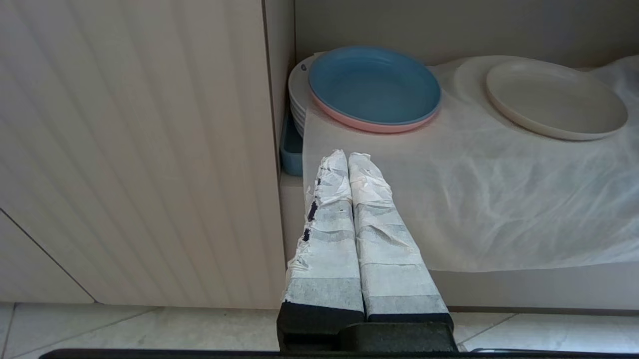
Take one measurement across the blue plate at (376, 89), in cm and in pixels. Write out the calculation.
Real size ≈ 22.5 cm
Opposite edges: (308, 75), (438, 103)
Apparent size = √((438 - 308)² + (103 - 75)²) = 133 px
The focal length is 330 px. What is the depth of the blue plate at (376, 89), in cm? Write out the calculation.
Depth = focal length × real size / apparent size = 330 × 22.5 / 133 = 55.8 cm
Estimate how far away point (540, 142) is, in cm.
48.4
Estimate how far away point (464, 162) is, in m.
0.477
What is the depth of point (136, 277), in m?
0.757
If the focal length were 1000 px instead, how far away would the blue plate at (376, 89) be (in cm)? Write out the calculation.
Depth = focal length × real size / apparent size = 1000 × 22.5 / 133 = 169.2 cm
